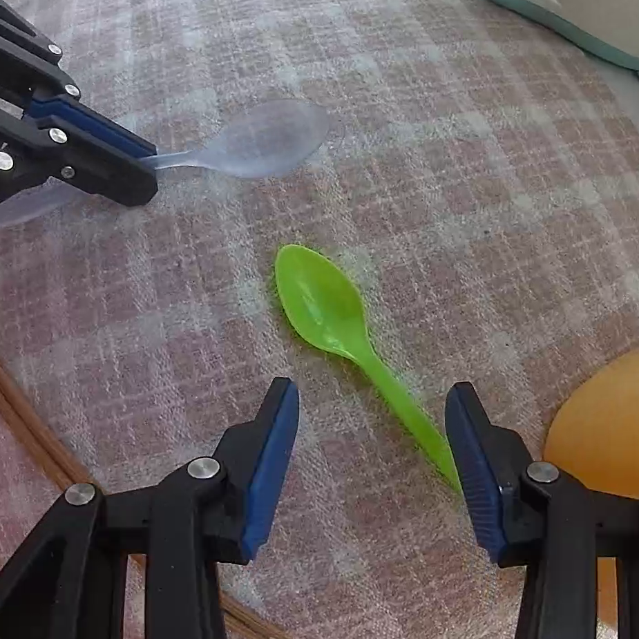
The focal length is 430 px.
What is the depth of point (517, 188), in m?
0.176
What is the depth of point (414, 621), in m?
0.114
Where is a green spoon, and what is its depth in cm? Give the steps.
Pixel: (322, 304)
Edges: (282, 247), (432, 462)
Apparent size = √((432 − 282)² + (462 − 247)²) = 262 px
Real size ≈ 9.2 cm
Depth = focal length × real size / apparent size = 430 × 9.2 / 262 = 15.1 cm
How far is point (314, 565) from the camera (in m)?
0.118
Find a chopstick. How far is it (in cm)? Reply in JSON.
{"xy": [31, 432], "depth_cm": 11.5}
